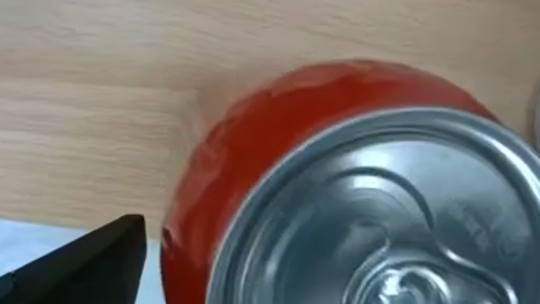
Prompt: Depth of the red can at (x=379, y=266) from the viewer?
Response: 2.7 inches

